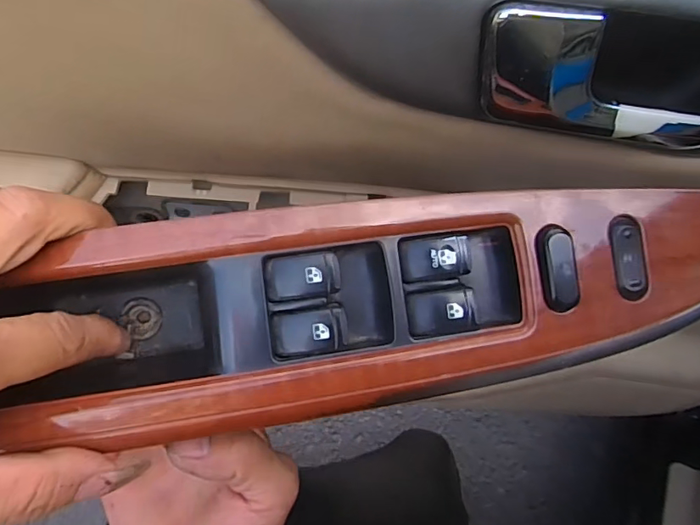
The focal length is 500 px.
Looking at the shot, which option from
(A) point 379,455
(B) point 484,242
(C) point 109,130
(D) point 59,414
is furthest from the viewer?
(A) point 379,455

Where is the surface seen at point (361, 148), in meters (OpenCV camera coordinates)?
(0.006, -0.056, 0.242)

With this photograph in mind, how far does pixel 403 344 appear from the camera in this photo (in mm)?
205

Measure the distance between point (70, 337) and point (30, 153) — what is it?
0.143m

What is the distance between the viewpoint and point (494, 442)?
93.2 cm

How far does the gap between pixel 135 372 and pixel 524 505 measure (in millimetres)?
862

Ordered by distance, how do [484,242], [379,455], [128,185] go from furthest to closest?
[379,455] → [128,185] → [484,242]

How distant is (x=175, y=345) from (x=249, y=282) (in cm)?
6.6

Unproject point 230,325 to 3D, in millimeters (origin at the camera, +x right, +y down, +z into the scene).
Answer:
(-48, 25, 201)

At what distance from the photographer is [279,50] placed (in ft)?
0.602

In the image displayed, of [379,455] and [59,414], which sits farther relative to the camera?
[379,455]

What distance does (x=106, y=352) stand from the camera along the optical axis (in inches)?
7.92

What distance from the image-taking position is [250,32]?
178 mm

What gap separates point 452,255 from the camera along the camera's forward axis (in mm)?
205

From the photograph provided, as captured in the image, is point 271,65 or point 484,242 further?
point 484,242

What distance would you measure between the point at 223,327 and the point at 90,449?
0.213 feet

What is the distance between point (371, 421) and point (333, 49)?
83.8 centimetres

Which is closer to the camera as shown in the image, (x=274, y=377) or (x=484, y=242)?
(x=274, y=377)

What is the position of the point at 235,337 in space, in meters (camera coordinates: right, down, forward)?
(-0.046, 0.029, 0.201)

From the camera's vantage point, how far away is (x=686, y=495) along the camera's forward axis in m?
0.581

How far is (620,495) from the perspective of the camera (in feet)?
2.148

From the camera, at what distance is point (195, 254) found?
192 mm
